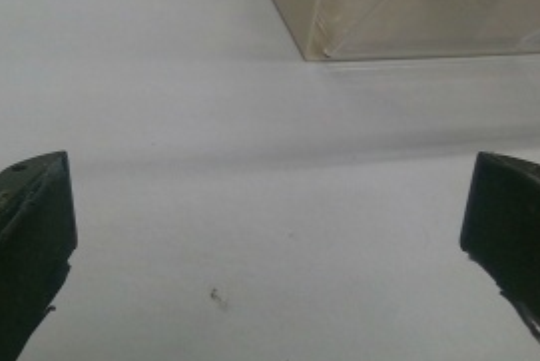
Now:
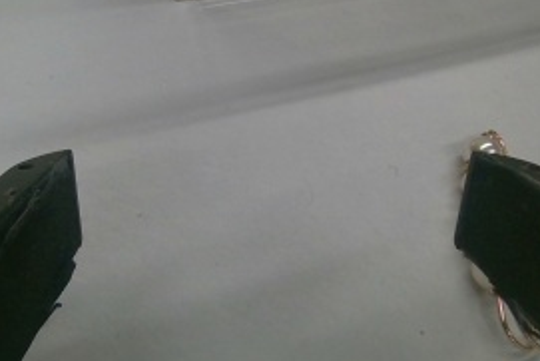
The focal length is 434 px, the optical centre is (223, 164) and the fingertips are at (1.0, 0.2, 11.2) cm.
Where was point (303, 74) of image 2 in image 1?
[414, 138]
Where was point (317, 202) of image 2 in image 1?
[431, 246]
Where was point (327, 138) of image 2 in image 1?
[437, 194]
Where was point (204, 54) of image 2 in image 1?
[331, 110]
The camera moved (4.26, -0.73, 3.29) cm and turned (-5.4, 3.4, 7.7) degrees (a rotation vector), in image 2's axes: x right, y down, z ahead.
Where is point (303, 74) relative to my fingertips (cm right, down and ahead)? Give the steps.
In image 1: (414, 138)
Lens distortion: small
With the camera's turn undone = (414, 138) rotated by (5.4, -3.4, -7.7) degrees = (378, 74)
Disparity in x = 378 - 303 = 75 px
Pixels from centre = 378 - 223 = 155 px
Depth = (focal length * move right - pixels from centre * move ahead) / disparity = (434 * 4.26 - 155 * 3.29) / 75 = (1848.84 - 509.95) / 75 = 1338.89 / 75 = 17.9 cm
Right of the camera = (x - centre x) * depth / focal length = (303 - 223) * 17.9 / 434 = 3.3 cm
Down from the camera = (y - centre y) * depth / focal length = (74 - 164) * 17.9 / 434 = -3.7 cm
From the fingertips = (right, down, depth) - fingertips = (3.3, -3.7, 17.9) - (1.0, 0.2, 11.2) = (2.3, -3.9, 6.7) cm
If I closed now, would that point be between the fingertips? no
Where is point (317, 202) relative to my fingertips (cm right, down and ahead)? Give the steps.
In image 1: (431, 246)
Lens distortion: small
With the camera's turn undone = (431, 246) rotated by (5.4, -3.4, -7.7) degrees = (404, 177)
Disparity in x = 404 - 317 = 87 px
Pixels from centre = 404 - 223 = 181 px
Depth = (focal length * move right - pixels from centre * move ahead) / disparity = (434 * 4.26 - 181 * 3.29) / 87 = (1848.84 - 595.49) / 87 = 1253.35 / 87 = 14.4 cm
Right of the camera = (x - centre x) * depth / focal length = (317 - 223) * 14.4 / 434 = 3.1 cm
Down from the camera = (y - centre y) * depth / focal length = (202 - 164) * 14.4 / 434 = 1.3 cm
From the fingertips = (right, down, depth) - fingertips = (3.1, 1.3, 14.4) - (1.0, 0.2, 11.2) = (2.1, 1.1, 3.2) cm
If I closed now, would that point be between the fingertips? no
